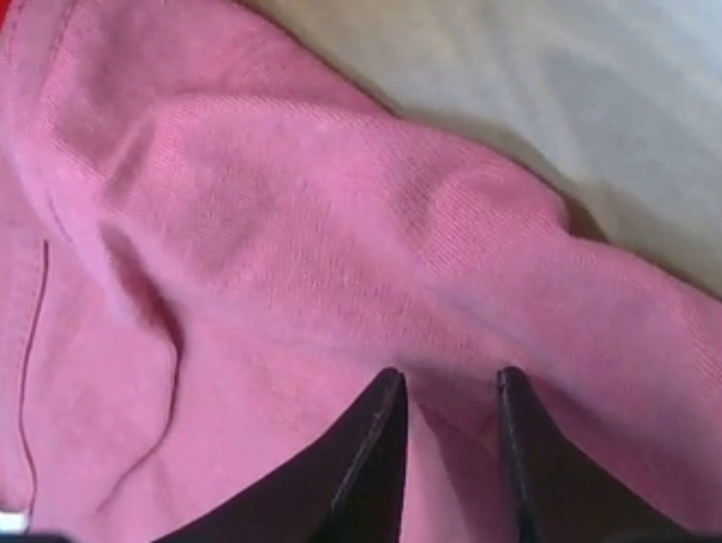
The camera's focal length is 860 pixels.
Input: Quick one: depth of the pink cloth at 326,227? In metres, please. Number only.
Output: 0.157
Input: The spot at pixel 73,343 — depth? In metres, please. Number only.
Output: 0.206
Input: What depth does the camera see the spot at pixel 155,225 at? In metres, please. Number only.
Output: 0.170
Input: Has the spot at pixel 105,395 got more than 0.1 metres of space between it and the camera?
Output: Yes
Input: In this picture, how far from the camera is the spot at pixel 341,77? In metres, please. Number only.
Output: 0.160
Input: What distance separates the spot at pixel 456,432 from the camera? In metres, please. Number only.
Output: 0.154
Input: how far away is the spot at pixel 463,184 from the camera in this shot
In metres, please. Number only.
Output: 0.144
